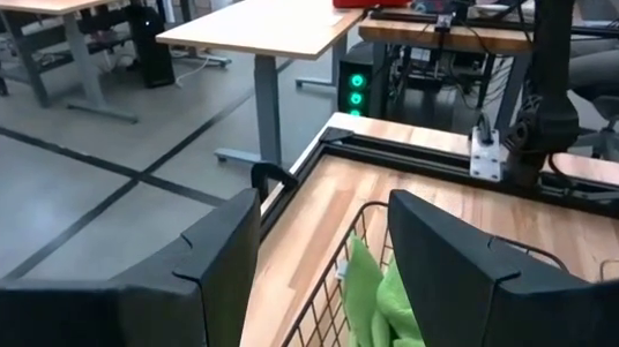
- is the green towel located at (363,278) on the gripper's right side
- yes
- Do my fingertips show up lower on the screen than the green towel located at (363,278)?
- no
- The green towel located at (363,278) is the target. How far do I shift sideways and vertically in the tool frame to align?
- right 62 millimeters, down 217 millimeters
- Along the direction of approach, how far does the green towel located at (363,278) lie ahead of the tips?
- 231 millimeters
